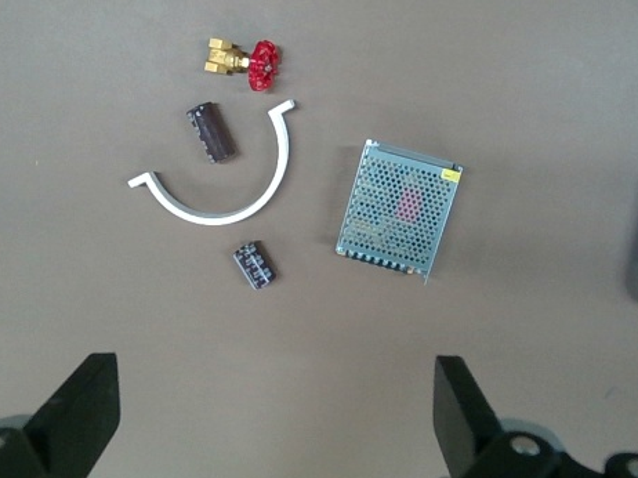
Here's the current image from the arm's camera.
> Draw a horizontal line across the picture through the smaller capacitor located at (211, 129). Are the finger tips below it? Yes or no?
yes
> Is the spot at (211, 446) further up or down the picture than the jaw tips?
down
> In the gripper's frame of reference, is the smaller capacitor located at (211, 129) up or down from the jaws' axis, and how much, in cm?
up by 8.3 cm
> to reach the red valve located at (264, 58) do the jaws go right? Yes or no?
no
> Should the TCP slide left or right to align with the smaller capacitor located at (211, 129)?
left
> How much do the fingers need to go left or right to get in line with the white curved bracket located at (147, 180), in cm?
left by 16.5 cm
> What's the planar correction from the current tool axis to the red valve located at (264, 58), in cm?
left by 3.5 cm, up by 15.2 cm
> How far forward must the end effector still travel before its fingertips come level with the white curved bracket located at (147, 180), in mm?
about 416 mm
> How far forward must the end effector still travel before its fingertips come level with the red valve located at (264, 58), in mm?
about 381 mm
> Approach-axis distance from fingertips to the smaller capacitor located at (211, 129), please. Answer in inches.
about 16.0 in
